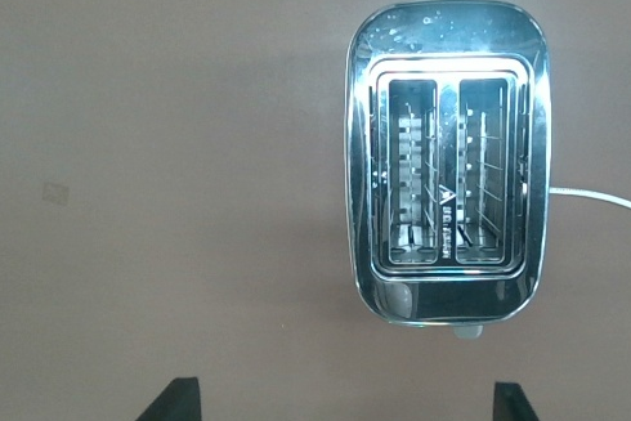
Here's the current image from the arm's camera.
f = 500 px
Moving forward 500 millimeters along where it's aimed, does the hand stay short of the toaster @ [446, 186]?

nope

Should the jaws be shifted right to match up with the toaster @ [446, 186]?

yep

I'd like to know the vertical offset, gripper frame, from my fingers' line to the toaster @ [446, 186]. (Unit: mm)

54 millimeters up

